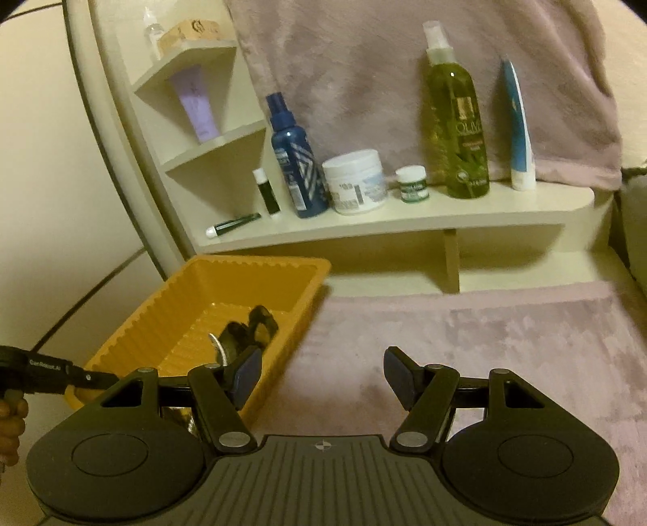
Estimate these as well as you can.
**Give me the depth of pixel (367, 146). [millimetres] A rough figure will do.**
322 mm

**Give me the depth of pixel (295, 230). [millimetres] A rough figure will do.**
337 mm

**Give me the depth of pixel (500, 410). [millimetres] A rough figure will do.**
61 mm

**Give me the depth of pixel (261, 143). [millimetres] A rough figure will do.**
383 mm

**Give me the depth of pixel (530, 236). [millimetres] A rough figure will do.**
312 mm

**Give me the depth of pixel (527, 276). [millimetres] A rough figure will do.**
293 mm

**I'm wondering how far pixel (367, 146) is from pixel (530, 236). [millimetres] A rough figure will do.**
232 mm

**Q: distance between pixel (295, 230) and pixel (500, 410)? [millimetres] A rough figure will do.**
299 mm

